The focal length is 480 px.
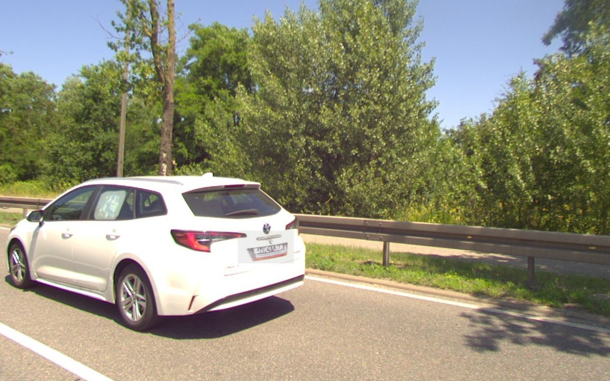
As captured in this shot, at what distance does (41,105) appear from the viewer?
42.4 meters

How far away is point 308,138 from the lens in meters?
13.9

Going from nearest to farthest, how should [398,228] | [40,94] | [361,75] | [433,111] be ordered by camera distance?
[398,228] < [361,75] < [433,111] < [40,94]

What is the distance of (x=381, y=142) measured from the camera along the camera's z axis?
43.7 feet

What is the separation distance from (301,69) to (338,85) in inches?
53.1

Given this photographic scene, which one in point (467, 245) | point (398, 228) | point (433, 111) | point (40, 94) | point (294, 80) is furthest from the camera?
point (40, 94)

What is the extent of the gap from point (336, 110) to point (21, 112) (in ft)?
121

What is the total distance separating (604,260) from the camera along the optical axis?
529cm

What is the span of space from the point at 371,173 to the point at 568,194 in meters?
5.17

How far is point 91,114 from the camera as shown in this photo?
3355cm

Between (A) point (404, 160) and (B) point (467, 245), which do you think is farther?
(A) point (404, 160)

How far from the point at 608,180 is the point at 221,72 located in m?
20.3

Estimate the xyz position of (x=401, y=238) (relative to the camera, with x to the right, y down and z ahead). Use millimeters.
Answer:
(1318, 637, 6729)

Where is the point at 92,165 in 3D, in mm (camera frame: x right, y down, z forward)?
(-15346, -1762, 34040)

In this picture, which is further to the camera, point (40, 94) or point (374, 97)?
point (40, 94)

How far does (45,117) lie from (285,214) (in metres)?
47.7

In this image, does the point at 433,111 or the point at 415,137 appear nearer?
the point at 415,137

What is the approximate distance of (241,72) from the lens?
25.7m

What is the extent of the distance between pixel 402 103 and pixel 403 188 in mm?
2713

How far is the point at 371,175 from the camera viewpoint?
13.8 meters

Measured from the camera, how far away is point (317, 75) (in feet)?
48.6

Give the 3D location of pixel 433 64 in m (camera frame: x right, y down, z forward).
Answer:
(3.79, -3.65, 14.41)

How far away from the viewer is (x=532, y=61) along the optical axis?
1632cm
